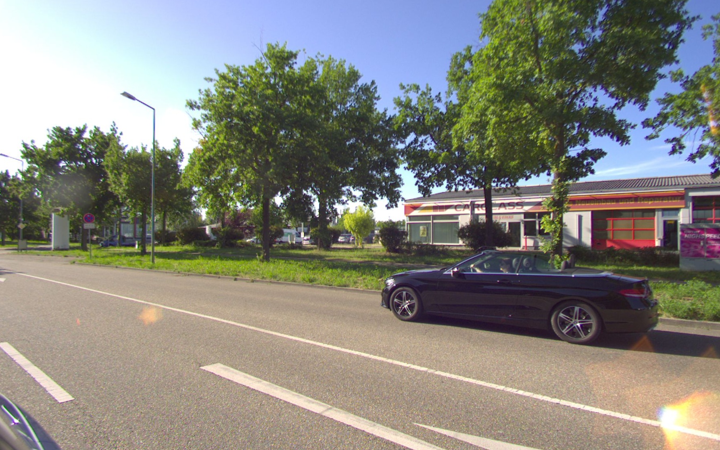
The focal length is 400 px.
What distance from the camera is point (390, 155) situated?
25.3 m

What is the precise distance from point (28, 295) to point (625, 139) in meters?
16.5

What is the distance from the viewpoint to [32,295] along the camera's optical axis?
10.7 m

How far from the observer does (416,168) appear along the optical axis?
1969cm

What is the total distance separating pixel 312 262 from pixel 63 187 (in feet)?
73.7

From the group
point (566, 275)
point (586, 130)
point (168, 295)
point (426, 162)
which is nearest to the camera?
point (566, 275)

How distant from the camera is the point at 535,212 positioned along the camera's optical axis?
98.1ft

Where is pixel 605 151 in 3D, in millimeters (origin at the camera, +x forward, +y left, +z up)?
(17979, -10713, 3117)

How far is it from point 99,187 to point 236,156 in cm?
2550

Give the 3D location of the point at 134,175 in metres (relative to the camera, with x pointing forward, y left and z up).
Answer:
(25.64, 14.65, 3.11)

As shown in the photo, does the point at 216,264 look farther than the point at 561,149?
Yes

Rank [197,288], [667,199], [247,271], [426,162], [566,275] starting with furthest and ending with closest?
1. [667,199]
2. [426,162]
3. [247,271]
4. [197,288]
5. [566,275]

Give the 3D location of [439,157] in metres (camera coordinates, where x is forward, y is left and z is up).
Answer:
(19.39, -3.76, 3.13)

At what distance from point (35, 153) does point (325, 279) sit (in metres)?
33.0

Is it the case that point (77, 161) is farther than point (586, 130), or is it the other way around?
point (77, 161)

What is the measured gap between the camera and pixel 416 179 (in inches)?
905

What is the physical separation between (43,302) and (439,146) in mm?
16309

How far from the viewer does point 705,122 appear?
14.6 metres

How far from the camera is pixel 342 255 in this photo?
26394mm

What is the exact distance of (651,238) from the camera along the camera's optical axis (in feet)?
85.4

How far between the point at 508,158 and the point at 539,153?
3.62ft

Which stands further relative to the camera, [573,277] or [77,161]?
[77,161]

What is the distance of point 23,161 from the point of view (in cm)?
3199
